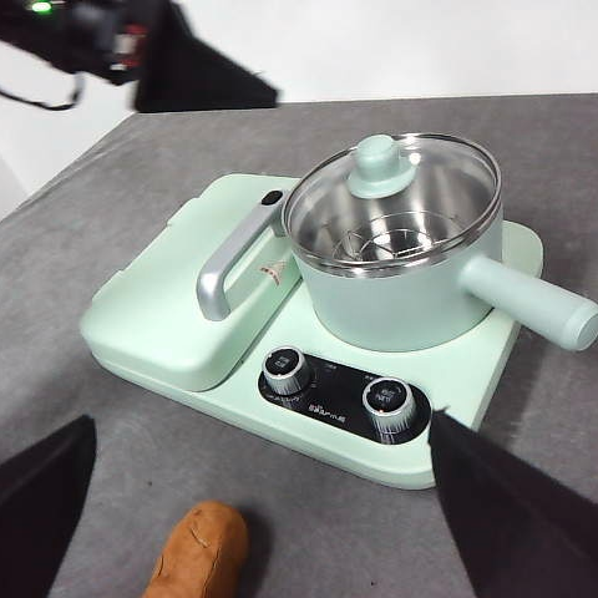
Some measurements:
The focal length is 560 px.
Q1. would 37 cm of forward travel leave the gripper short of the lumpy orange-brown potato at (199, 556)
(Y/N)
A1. N

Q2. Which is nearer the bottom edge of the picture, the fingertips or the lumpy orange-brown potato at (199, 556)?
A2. The lumpy orange-brown potato at (199, 556) is closer to the bottom edge than the fingertips.

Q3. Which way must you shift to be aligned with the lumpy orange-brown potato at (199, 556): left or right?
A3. That's left.

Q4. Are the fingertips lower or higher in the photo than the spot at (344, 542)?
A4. In the photo, the fingertips appear higher than the spot at (344, 542).

